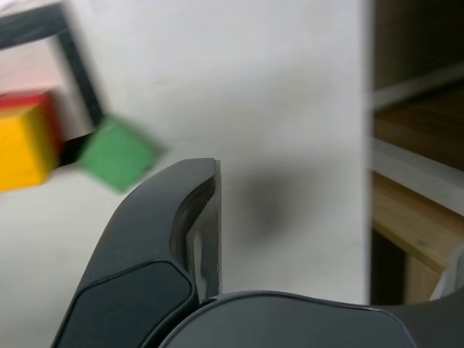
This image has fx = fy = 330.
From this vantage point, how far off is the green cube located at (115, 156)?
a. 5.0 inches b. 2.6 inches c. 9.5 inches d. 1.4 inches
c
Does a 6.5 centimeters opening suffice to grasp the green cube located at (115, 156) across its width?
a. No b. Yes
b
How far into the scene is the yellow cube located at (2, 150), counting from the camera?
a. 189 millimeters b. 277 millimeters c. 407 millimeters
a
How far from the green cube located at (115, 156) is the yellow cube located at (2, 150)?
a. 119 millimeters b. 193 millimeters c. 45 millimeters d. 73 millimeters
d
